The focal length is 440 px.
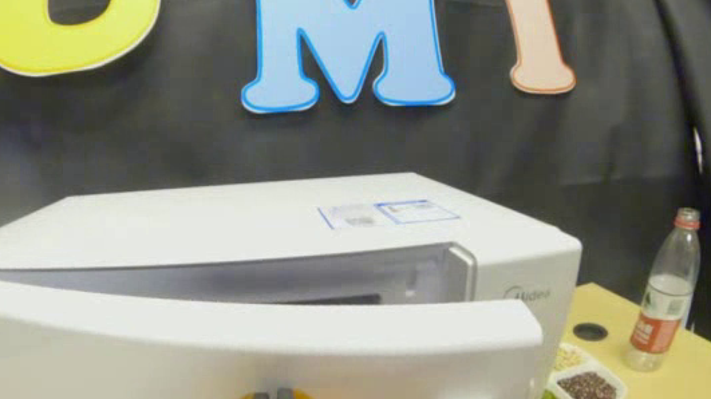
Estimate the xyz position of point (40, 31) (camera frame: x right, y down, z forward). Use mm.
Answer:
(-467, -303, 477)

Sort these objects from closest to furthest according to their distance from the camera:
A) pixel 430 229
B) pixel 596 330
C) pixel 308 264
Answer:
1. pixel 308 264
2. pixel 430 229
3. pixel 596 330

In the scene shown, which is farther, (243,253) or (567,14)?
(567,14)

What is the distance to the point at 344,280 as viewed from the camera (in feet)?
0.761

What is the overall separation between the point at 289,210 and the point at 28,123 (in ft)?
1.595

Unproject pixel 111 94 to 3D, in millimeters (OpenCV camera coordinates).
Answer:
(-356, -183, 544)

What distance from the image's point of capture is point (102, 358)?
0.457ft

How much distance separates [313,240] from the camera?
252 millimetres

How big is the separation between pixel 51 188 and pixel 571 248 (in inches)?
25.79

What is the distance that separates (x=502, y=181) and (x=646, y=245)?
500 millimetres

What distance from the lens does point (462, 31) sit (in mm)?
703

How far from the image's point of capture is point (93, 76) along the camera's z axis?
526 mm

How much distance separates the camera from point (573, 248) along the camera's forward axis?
23.3 centimetres

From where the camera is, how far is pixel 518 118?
2.472 feet

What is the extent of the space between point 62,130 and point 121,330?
1.782 feet

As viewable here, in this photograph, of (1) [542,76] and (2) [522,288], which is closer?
(2) [522,288]

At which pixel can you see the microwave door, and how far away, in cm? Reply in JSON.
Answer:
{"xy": [224, 368], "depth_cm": 14.0}

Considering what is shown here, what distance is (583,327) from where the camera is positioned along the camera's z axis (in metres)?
0.580
